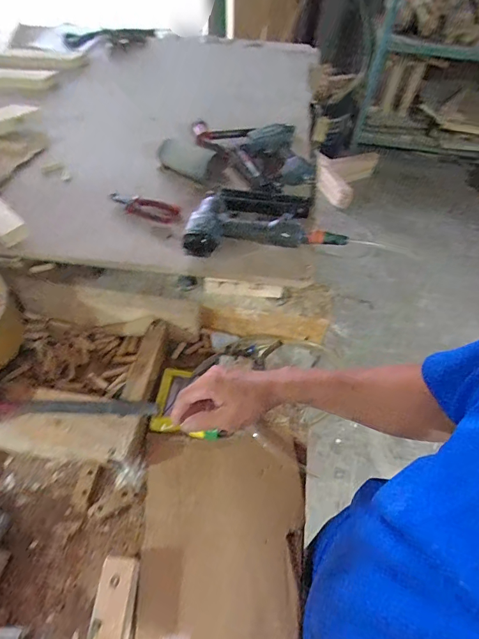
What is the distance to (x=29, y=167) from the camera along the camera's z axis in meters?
0.914

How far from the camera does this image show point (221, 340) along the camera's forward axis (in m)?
0.816

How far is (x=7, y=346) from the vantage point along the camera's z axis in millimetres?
765

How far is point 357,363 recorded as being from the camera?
5.580 ft

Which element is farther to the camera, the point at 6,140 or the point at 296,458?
the point at 6,140

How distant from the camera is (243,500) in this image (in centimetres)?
60.5

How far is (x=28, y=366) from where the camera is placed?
74.5 cm

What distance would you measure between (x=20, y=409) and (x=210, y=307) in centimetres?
38.7

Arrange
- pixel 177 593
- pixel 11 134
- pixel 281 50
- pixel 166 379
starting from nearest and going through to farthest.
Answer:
pixel 177 593, pixel 166 379, pixel 11 134, pixel 281 50

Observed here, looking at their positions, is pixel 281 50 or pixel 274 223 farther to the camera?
pixel 281 50

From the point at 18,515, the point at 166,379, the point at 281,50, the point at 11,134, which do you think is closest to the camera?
the point at 18,515

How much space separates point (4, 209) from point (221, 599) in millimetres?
786

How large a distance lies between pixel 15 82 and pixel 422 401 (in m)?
1.587

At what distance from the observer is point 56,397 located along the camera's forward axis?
646 mm

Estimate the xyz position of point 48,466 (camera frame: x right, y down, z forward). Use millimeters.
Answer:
(-331, 255, 634)

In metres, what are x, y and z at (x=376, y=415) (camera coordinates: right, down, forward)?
(0.168, 0.118, 0.447)

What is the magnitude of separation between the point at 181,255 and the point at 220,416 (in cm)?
35.3

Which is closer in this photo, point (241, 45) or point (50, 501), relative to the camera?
point (50, 501)

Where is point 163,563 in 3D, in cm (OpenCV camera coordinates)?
(-11.3, 36.6, 54.6)

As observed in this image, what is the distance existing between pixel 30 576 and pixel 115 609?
0.498 ft

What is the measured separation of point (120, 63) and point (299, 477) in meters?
1.684

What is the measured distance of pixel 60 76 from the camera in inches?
51.14

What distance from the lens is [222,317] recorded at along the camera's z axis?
0.773 m
